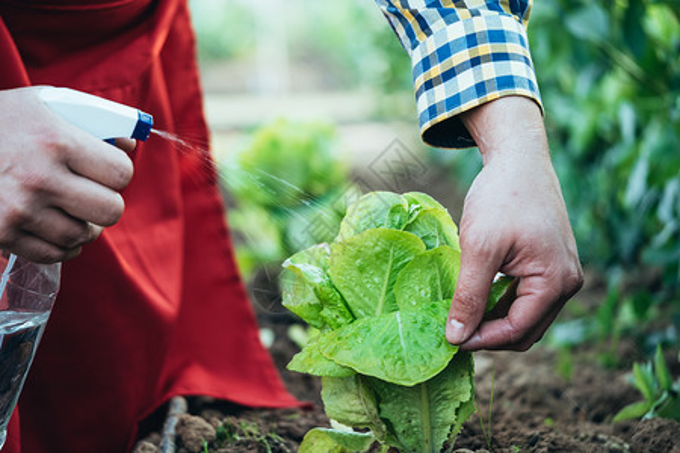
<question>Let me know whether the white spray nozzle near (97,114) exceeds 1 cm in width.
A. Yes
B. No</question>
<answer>A</answer>
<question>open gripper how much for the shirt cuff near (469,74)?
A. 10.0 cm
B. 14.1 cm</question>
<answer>A</answer>
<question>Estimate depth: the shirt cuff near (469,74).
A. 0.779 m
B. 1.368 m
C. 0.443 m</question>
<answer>A</answer>
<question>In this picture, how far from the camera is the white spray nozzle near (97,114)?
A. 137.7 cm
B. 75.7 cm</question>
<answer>B</answer>
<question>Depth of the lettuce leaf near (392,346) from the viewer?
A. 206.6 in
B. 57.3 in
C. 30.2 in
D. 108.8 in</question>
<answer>C</answer>
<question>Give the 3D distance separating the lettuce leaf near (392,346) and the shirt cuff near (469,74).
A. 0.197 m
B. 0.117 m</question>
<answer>A</answer>
